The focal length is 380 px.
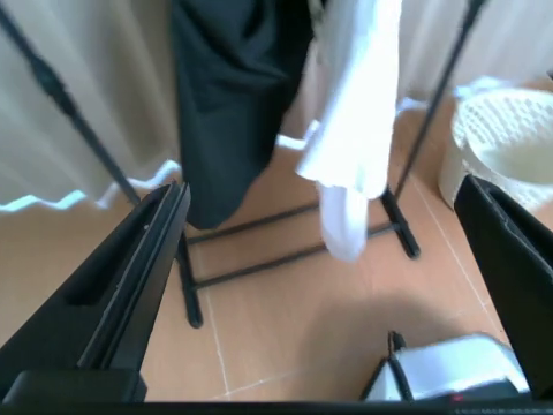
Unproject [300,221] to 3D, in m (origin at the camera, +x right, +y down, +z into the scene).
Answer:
(0.086, 0.052, 1.318)

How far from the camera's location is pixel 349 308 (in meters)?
1.169

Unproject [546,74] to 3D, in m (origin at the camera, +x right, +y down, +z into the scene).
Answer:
(1.135, -0.559, 1.496)

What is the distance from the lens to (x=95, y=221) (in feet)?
4.415

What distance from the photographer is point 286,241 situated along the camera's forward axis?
4.225 feet

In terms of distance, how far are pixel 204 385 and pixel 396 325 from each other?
0.606 m

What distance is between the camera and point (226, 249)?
50.82 inches

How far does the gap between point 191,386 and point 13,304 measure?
62.4cm

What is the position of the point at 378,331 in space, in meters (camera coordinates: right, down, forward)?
(0.315, 0.382, 1.128)

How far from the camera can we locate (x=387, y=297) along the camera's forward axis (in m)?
1.174

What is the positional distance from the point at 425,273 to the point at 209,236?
74.1cm

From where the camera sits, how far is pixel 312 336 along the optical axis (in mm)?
1141

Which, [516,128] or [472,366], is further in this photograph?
[516,128]

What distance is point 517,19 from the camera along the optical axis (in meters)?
1.196

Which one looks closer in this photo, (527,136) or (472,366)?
(472,366)

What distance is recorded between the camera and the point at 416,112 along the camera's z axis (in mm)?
1524

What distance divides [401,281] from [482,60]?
87.4 cm

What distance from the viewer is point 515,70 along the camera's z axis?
1.428m

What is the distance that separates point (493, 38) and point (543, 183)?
21.36 inches

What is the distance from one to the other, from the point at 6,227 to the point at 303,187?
1.061m

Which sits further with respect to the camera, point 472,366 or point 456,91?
point 456,91
